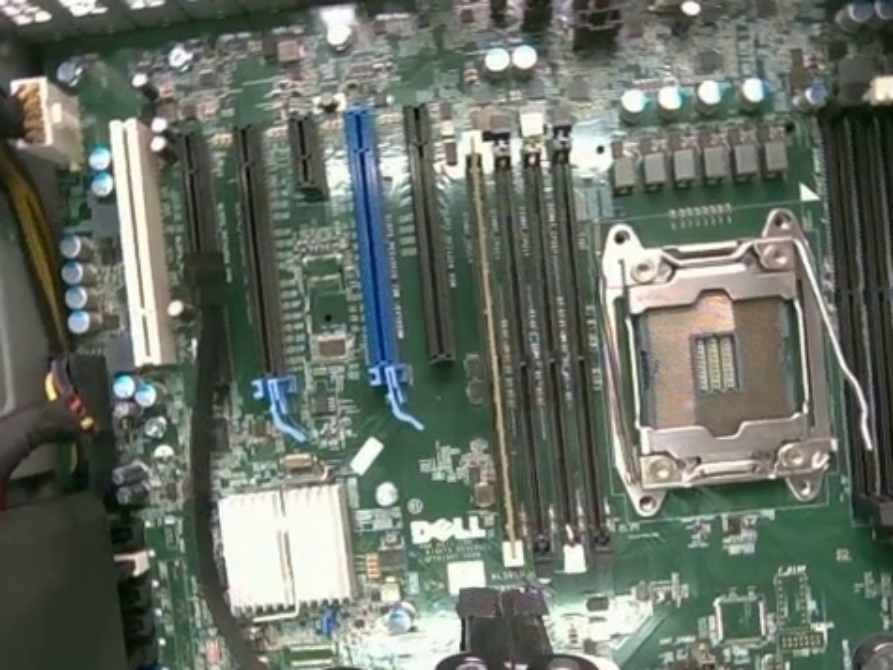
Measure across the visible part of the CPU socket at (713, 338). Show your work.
Actual size ≈ 8.3 cm
Edge pixels: (706, 245), (726, 480)
Size in the image = √((726 - 706)² + (480 - 245)²) = 236 px
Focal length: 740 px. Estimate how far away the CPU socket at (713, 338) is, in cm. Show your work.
Depth = focal length · actual size / size in the image = 740 · 8.3 / 236 = 26.0 cm
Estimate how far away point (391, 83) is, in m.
0.265
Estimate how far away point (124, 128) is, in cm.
25.6
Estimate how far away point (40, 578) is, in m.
0.212
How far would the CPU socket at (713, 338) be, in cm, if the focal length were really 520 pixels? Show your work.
Depth = focal length · actual size / size in the image = 520 · 8.3 / 236 = 18.3 cm
